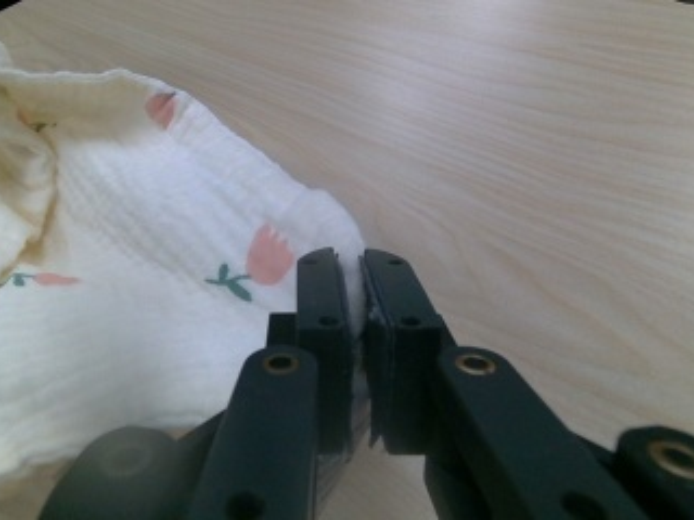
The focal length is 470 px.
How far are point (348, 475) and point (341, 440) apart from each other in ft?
0.266

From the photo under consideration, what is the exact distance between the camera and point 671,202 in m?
0.204

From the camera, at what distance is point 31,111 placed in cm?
19.2

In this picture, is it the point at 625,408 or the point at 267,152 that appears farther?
the point at 267,152

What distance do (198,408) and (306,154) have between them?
157 millimetres

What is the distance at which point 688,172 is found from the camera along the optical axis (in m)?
0.214

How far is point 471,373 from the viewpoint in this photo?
0.070 meters

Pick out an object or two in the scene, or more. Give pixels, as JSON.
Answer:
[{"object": "cloth", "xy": [120, 326]}]

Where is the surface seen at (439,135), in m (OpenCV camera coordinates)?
(0.047, -0.064, 0.247)

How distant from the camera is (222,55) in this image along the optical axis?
33.1 centimetres

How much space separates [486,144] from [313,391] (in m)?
0.205

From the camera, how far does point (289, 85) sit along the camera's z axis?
0.964 ft

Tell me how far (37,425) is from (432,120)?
0.222m

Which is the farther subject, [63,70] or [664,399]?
[63,70]

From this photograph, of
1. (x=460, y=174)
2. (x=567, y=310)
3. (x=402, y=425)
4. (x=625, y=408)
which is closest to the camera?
(x=402, y=425)

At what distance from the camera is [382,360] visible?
8.1cm

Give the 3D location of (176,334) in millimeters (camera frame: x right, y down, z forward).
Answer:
(-56, 25, 152)

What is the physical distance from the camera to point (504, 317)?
0.584 feet
